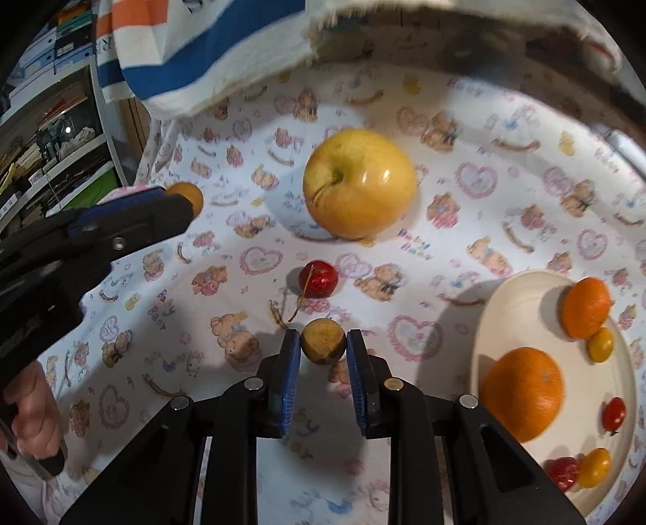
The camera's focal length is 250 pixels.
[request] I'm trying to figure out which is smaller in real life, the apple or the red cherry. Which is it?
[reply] red cherry
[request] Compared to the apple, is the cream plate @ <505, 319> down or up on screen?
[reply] down
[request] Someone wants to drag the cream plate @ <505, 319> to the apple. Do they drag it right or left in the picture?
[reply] left
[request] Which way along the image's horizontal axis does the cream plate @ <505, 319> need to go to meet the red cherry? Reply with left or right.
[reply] left
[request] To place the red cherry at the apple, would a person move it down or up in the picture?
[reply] up
